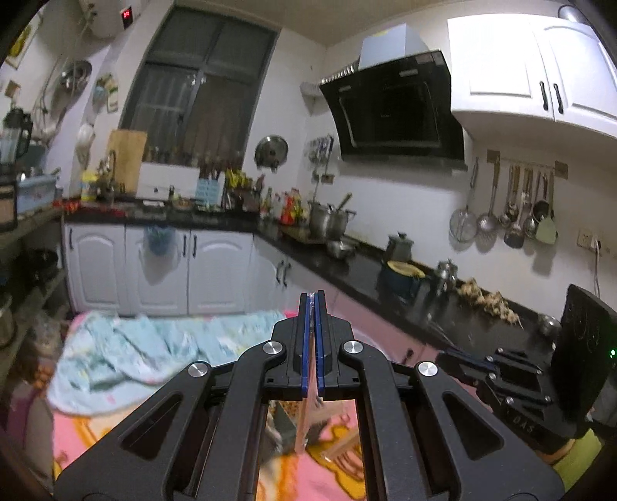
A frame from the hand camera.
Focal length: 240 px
The black range hood at (x=393, y=108) lies at roughly 41in from the camera.
The black L-shaped counter at (x=359, y=266) is at a depth of 41in.
Between the spot at (x=384, y=284) and the spot at (x=453, y=346), the one that comes first in depth is the spot at (x=453, y=346).
Along the camera's viewing axis, the spot at (x=299, y=192) is 82in out.
Depth comparison of the spot at (x=268, y=98) and the spot at (x=429, y=308): the farther is the spot at (x=268, y=98).
